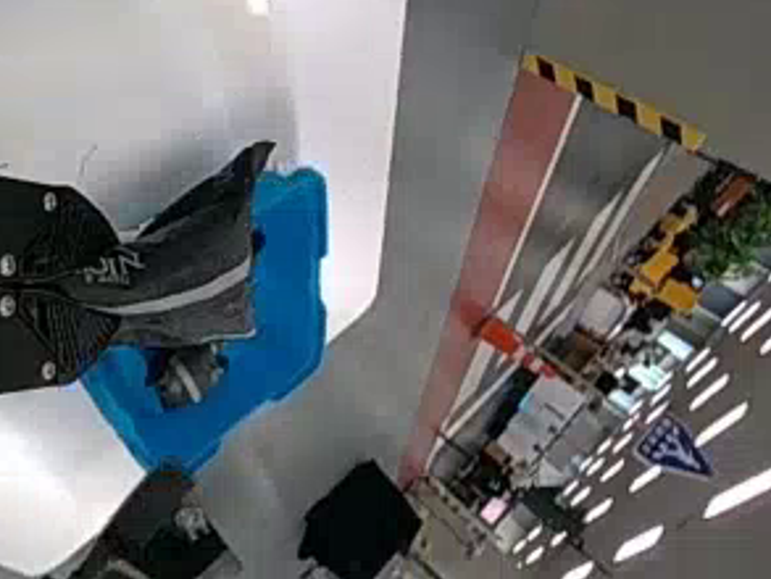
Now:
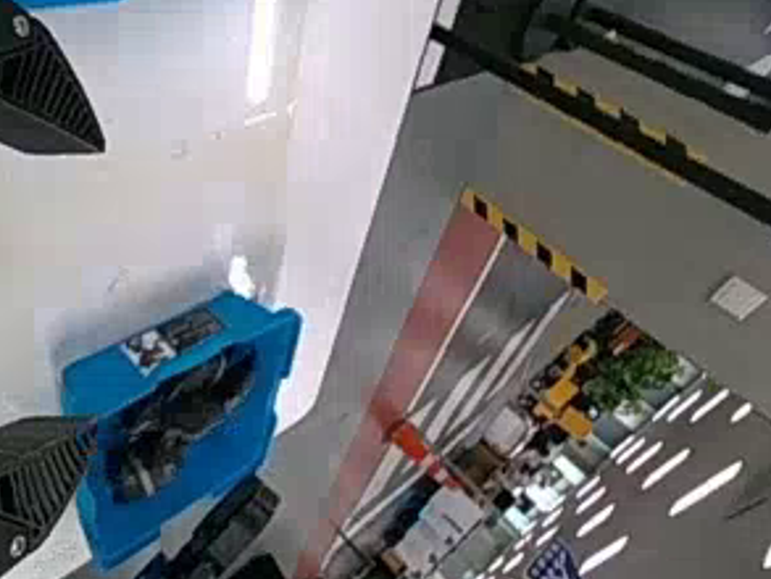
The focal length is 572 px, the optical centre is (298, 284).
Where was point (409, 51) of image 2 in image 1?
out of view
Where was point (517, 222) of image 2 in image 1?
[591, 79]
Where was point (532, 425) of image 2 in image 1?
[630, 303]
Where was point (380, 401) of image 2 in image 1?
[462, 298]
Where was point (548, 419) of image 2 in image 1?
[647, 296]
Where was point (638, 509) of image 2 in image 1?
[757, 375]
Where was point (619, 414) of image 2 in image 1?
[727, 280]
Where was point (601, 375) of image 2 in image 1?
[704, 241]
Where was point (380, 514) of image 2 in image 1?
[479, 410]
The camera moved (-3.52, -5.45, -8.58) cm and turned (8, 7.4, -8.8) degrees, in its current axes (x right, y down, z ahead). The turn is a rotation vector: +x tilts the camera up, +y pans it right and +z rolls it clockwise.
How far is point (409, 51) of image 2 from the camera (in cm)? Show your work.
Match in image 1: out of view, so can't triangulate
Depth: about 52.4 cm
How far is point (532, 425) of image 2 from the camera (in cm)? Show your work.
Match in image 1: (630, 303)
Lens distortion: small
Corrected for the turn = (630, 303) rotated by (-8, -7.4, 8.8) degrees = (531, 423)
Shift in y = 423 - 425 = -2 px, too small to triangulate
Depth: about 858.3 cm
